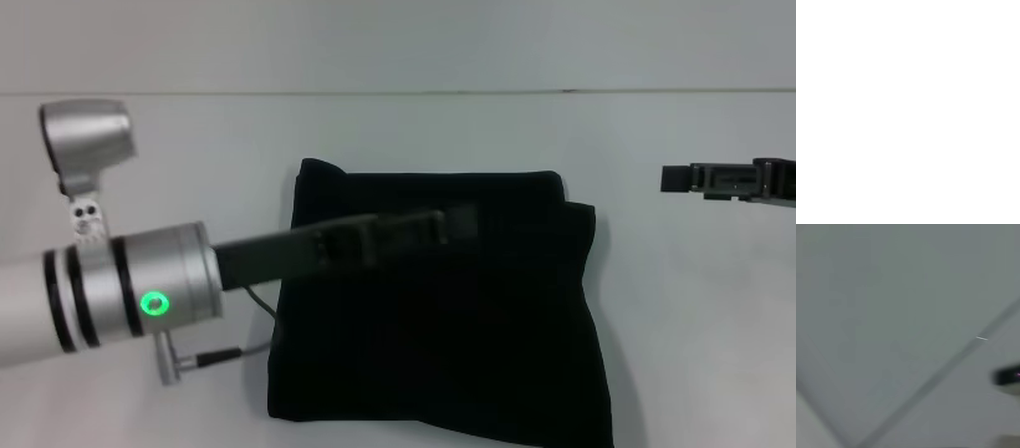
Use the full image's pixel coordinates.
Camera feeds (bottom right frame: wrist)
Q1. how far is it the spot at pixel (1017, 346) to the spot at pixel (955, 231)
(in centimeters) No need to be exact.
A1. 22 centimeters

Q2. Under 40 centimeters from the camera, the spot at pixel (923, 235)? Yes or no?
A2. no

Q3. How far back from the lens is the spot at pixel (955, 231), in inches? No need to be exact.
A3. 34 inches

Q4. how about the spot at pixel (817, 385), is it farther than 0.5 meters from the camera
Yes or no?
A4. yes

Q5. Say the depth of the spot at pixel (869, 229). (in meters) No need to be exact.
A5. 0.87 meters

